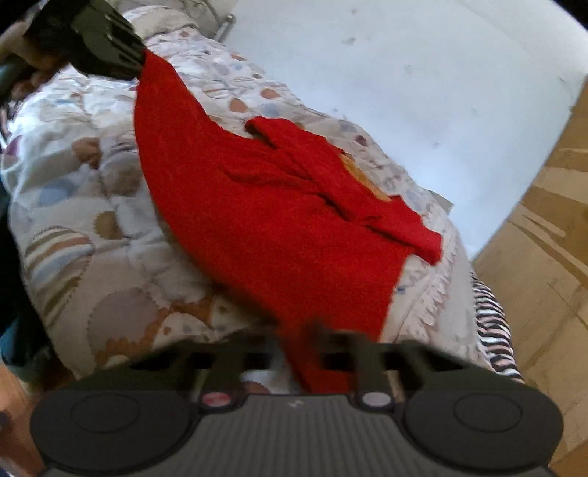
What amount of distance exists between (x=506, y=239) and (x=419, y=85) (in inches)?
39.20

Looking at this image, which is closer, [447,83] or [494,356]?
[494,356]

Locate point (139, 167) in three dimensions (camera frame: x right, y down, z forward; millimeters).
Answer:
(-177, -99, 258)

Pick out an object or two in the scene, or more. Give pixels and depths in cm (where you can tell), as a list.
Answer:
- striped black-and-white cloth (493, 330): 49.7 cm
- sleeves (346, 191): 44.4 cm
- sweater (265, 220)

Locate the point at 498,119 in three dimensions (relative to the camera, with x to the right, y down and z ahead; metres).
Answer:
(1.174, -0.797, 1.110)

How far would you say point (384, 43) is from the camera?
1215mm

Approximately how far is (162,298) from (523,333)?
3.385ft

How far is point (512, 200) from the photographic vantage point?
4.012ft

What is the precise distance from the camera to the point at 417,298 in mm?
320

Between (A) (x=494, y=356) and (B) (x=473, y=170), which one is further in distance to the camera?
(B) (x=473, y=170)

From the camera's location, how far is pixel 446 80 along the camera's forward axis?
1165mm

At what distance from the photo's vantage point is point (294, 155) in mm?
445

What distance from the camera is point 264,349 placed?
0.293ft

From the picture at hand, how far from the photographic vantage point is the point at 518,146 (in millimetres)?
1106

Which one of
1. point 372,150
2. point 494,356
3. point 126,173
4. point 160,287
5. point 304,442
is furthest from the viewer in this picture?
point 372,150

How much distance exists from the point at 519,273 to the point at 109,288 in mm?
1311

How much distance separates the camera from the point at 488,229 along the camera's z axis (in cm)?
134.0

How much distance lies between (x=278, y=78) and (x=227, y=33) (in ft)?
2.189
